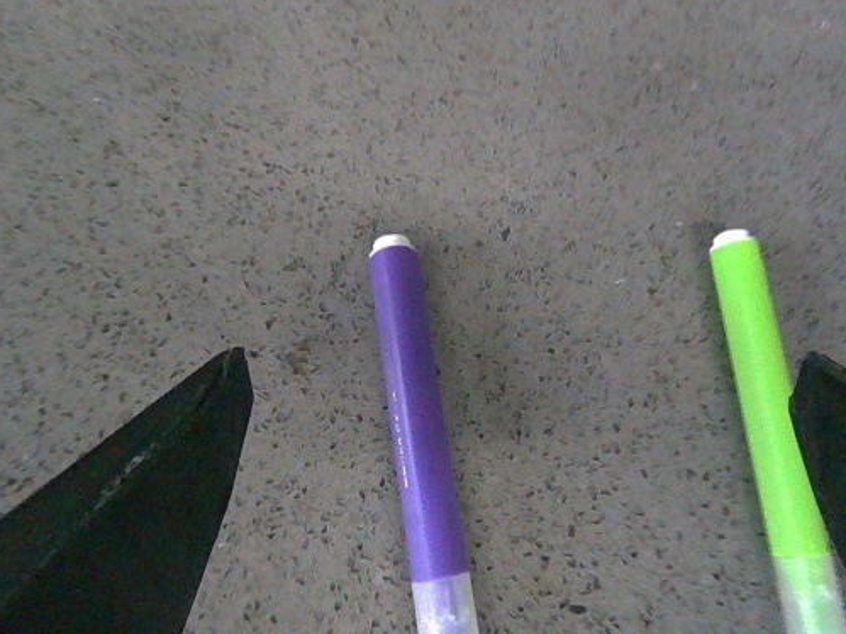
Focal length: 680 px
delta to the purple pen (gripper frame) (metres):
left 0.020, then down 0.066, then forward 0.057
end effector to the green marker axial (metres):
0.079
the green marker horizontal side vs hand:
right
